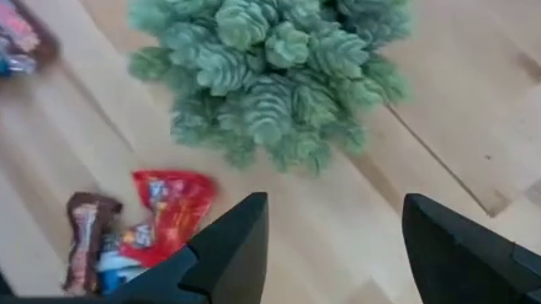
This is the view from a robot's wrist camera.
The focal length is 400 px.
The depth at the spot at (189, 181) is 0.32 m.
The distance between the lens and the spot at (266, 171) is 0.31 m.
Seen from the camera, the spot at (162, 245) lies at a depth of 0.31 m.
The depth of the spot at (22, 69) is 0.39 m.
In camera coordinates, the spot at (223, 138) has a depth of 0.20 m.
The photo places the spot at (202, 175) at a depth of 0.33 m.
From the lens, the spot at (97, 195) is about 0.35 m away.
